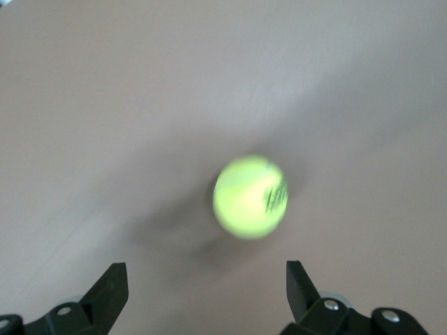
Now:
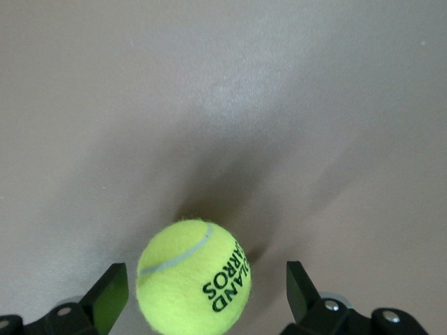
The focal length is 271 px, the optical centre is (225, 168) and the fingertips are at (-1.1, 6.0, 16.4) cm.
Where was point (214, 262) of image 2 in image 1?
[270, 185]
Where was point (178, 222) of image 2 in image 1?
[244, 157]
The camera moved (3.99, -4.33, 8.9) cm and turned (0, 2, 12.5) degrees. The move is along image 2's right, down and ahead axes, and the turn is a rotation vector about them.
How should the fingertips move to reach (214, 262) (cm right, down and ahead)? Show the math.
Same point in image 1: (270, 185)
Lens distortion: small
Without the rotation = (270, 185) rotated by (0, -2, -12.5) degrees = (263, 176)
Shift in y = 176 - 262 = -86 px
Pixels from centre = 176 - 168 = 8 px
Depth = (focal length * move down - pixels from centre * move ahead) / shift = (271 * (-4.33) - 8 * 8.9) / (-86) = (-1173.43 - 71.2) / (-86) = -1244.63 / (-86) = 14.5 cm
Right of the camera = (x - centre x) * depth / focal length = (214 - 225) * 14.5 / 271 = -0.6 cm
Down from the camera = (y - centre y) * depth / focal length = (262 - 168) * 14.5 / 271 = 5.0 cm
From the fingertips = (right, down, depth) - fingertips = (-0.6, 5.0, 14.5) - (-1.1, 6.0, 16.4) = (0.5, -1.0, -1.9) cm
Would the fingertips close on that exact spot? maybe
